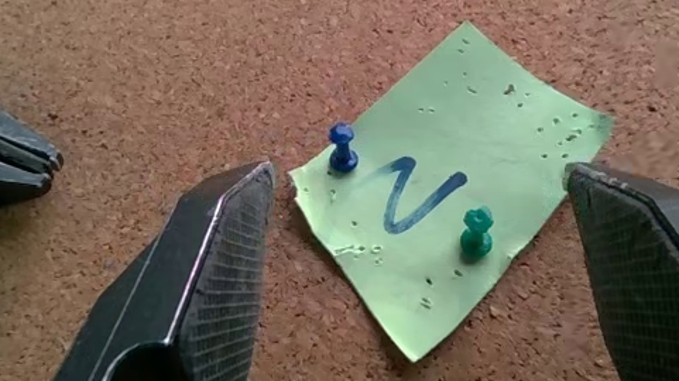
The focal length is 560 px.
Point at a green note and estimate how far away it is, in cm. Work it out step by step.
Location: (475, 155)
Edge pixels: (383, 94), (520, 252)
Size in pixels = √((520 - 383)² + (252 - 94)²) = 209 px
Actual size ≈ 5.5 cm
Depth = focal length · actual size / size in pixels = 560 · 5.5 / 209 = 14.7 cm
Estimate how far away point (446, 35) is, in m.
0.160
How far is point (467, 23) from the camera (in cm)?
16.1
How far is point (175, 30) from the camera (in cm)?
17.2
